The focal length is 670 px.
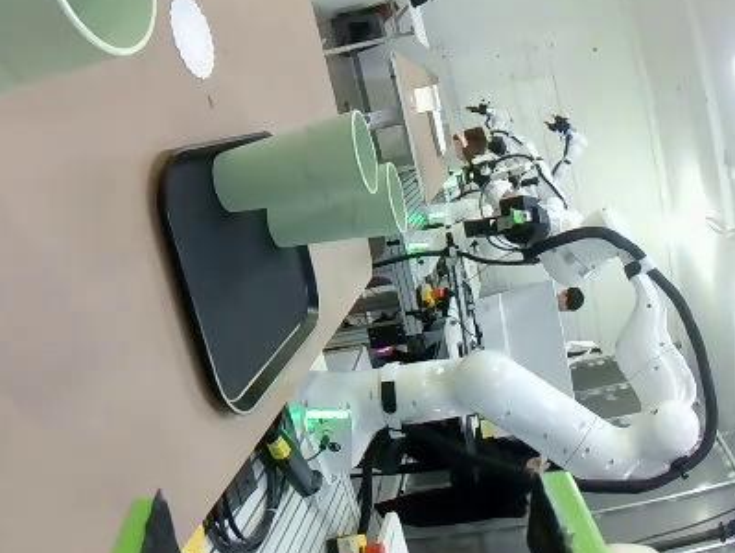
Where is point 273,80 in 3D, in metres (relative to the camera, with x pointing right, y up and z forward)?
(-0.133, 0.279, 0.915)

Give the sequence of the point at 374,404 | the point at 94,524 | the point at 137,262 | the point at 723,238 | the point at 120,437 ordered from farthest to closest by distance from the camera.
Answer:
the point at 723,238
the point at 374,404
the point at 137,262
the point at 120,437
the point at 94,524

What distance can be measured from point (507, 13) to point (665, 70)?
1.255 metres

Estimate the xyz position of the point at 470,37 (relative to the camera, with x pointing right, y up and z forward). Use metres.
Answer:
(0.774, 1.776, 4.729)

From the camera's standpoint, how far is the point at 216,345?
0.618 meters

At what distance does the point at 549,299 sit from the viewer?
8.819ft

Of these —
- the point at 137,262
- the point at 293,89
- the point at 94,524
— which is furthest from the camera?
the point at 293,89

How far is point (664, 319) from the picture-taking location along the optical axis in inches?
43.89

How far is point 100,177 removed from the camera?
0.475 metres

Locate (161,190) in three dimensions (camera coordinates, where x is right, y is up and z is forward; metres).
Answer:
(-0.177, 0.073, 0.551)

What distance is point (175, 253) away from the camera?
554 mm

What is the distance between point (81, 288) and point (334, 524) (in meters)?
0.941

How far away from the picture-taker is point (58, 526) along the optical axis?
36.1 centimetres

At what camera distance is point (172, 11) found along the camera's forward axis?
62.5 cm

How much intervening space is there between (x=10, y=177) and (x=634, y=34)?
4959 millimetres

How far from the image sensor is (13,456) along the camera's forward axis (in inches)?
13.29

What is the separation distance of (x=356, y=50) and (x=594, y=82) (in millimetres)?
1793

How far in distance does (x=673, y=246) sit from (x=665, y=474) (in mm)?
3972

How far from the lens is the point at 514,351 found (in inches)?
105.27

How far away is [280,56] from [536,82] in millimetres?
4154

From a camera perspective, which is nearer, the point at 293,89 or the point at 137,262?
the point at 137,262

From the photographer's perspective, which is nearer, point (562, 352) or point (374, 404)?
point (374, 404)

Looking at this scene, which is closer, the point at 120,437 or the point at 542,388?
the point at 120,437
